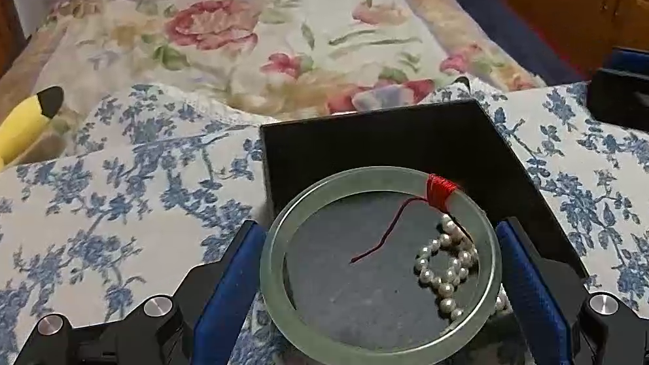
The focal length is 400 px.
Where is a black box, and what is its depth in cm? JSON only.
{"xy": [383, 135], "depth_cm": 22.9}
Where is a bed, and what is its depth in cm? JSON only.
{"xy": [306, 28], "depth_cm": 97.6}
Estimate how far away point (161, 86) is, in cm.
68.3
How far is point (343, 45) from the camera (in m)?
0.926
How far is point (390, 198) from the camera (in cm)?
13.3
